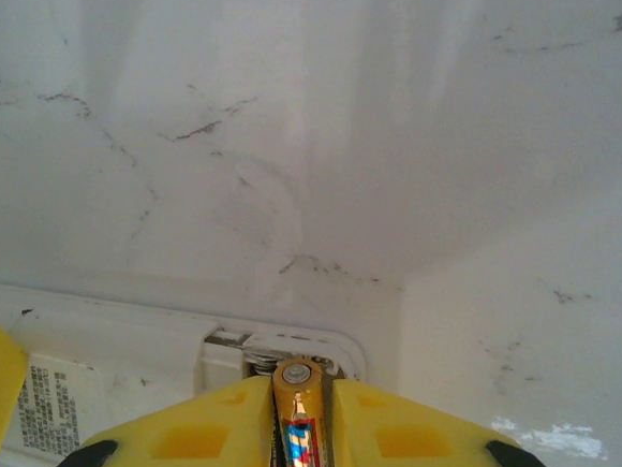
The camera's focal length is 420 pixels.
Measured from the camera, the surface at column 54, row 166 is 11.8 centimetres away.
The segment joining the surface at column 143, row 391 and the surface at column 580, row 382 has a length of 9.7 centimetres.
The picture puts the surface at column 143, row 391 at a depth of 9.9 centimetres.
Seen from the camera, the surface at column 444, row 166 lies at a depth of 8.8 centimetres.
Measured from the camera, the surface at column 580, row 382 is 8.7 centimetres away.
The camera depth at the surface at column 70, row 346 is 10.5 centimetres.
